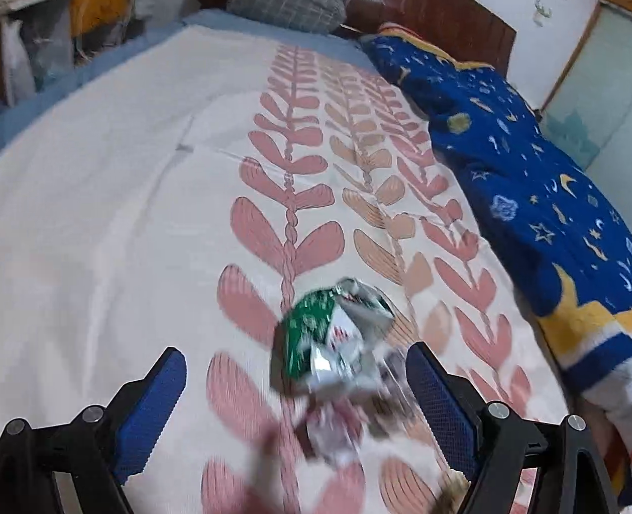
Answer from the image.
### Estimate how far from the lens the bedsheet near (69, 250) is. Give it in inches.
7.0 inches

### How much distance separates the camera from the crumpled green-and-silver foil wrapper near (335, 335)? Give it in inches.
7.7 inches

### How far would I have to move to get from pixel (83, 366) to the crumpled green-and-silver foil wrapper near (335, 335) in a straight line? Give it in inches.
6.4 inches

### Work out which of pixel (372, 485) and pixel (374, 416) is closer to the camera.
pixel (372, 485)

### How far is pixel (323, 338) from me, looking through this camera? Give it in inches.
7.5 inches

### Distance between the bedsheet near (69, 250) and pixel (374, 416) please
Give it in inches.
10.0 inches

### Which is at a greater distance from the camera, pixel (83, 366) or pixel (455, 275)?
pixel (455, 275)

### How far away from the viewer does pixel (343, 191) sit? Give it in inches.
13.8 inches

